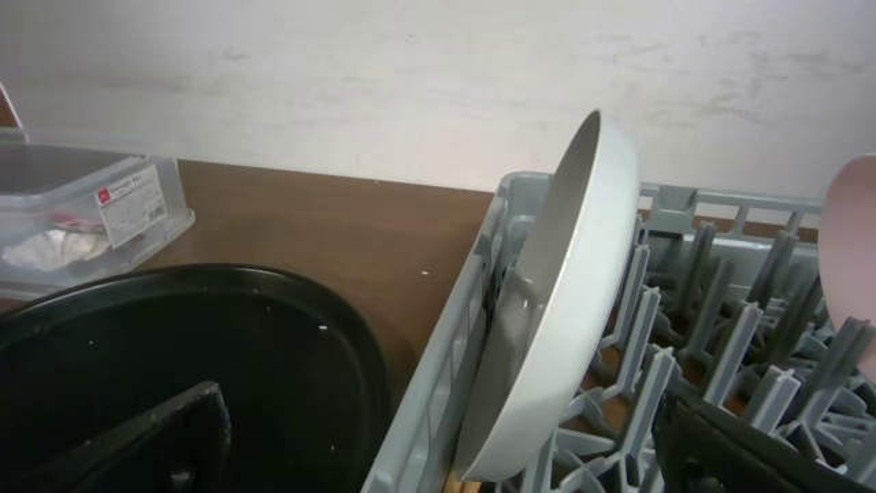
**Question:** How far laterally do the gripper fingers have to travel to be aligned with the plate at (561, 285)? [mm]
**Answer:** 41 right

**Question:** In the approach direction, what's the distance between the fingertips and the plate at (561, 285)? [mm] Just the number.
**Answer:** 54

